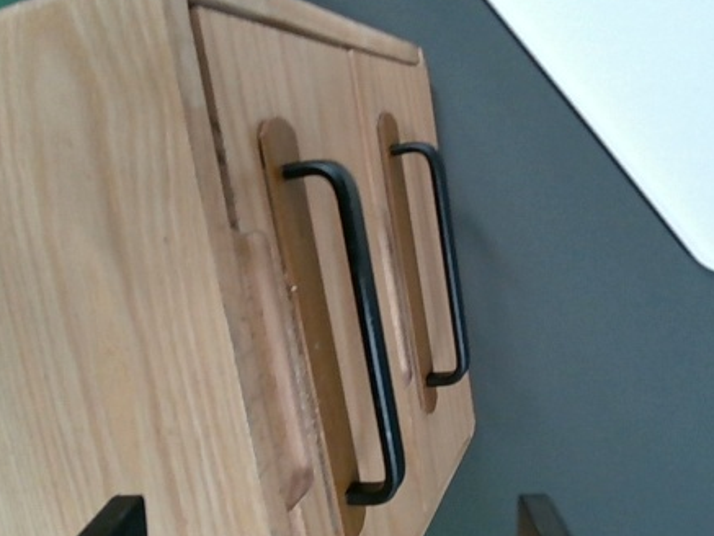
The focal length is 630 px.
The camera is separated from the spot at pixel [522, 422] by 56.1 centimetres.
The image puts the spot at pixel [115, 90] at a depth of 24.1 centimetres.
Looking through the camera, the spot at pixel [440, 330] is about 47.5 centimetres away.
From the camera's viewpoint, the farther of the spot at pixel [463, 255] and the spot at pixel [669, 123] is the spot at pixel [463, 255].
